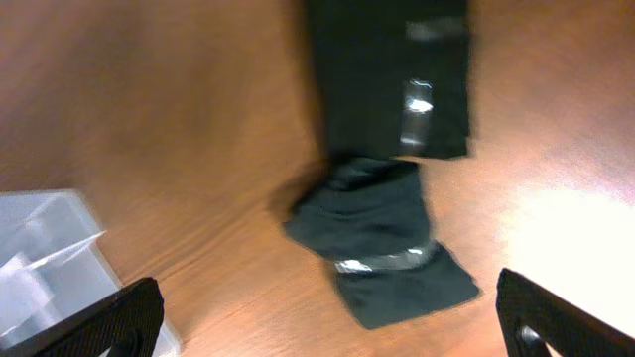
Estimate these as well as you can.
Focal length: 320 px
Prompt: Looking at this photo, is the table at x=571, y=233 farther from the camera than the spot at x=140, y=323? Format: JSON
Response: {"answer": true}

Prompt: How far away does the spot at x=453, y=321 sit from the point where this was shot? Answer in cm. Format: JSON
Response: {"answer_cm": 30.7}

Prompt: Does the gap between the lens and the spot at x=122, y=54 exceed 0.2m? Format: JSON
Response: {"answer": true}

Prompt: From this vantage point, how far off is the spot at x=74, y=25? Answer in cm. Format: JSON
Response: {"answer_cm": 34.4}

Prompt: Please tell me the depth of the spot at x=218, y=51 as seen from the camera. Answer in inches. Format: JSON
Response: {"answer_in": 12.5}

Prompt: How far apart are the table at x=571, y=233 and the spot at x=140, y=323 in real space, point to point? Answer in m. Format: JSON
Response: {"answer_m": 0.333}

